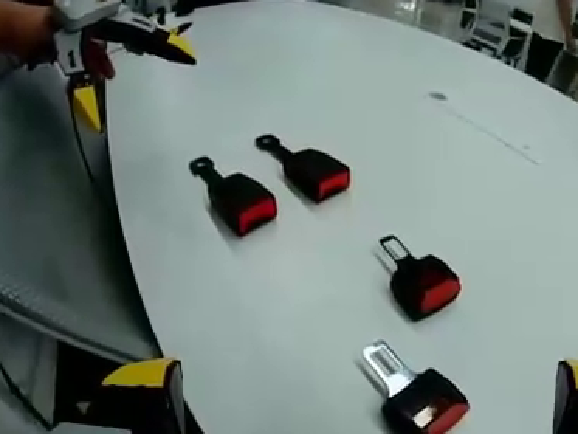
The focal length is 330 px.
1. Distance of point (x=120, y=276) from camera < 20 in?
Yep.
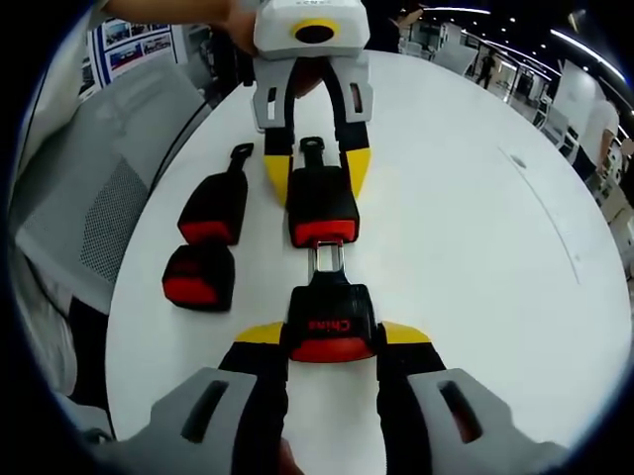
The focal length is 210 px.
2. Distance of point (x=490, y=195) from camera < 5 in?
Nope.
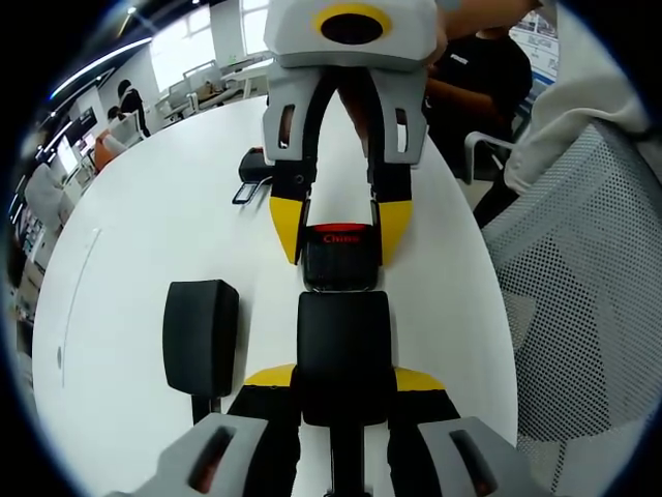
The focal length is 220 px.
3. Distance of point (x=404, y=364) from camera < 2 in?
Nope.
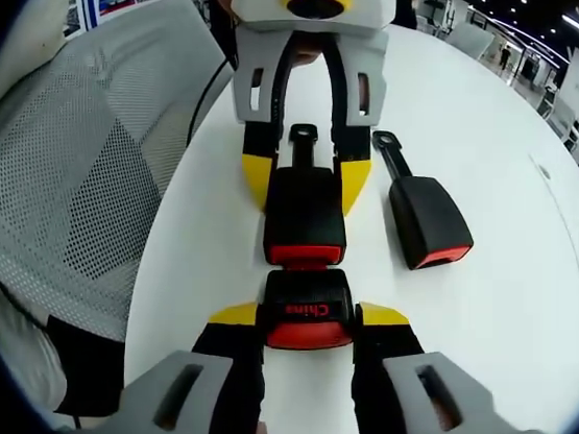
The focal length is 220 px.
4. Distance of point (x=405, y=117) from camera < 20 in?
Yep.
